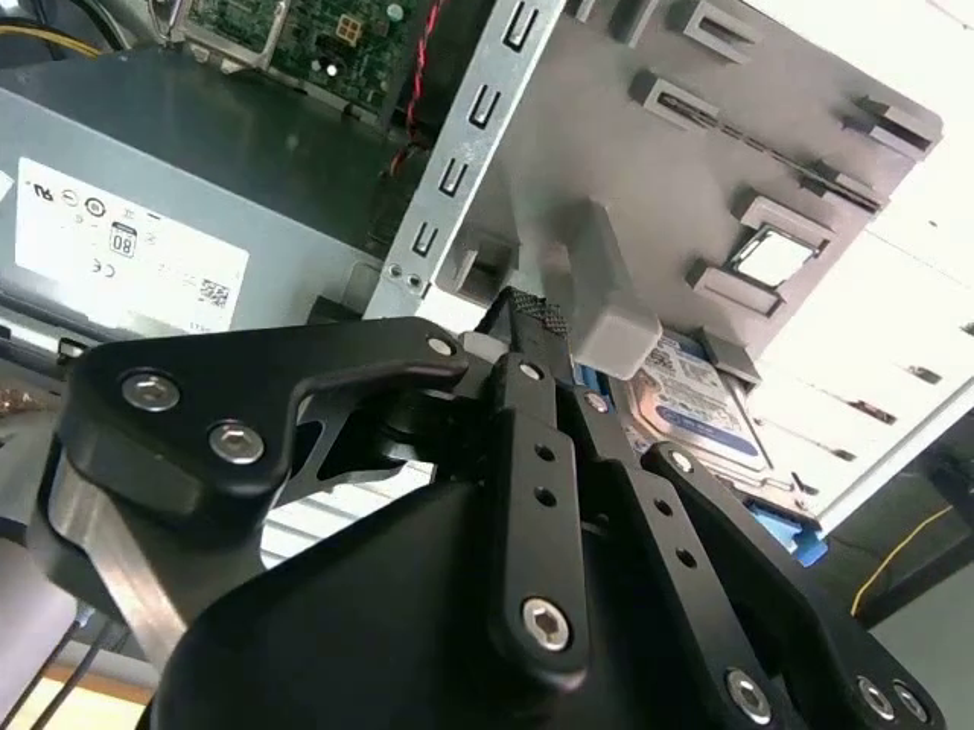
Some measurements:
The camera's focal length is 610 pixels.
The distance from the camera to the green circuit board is 29.9cm.
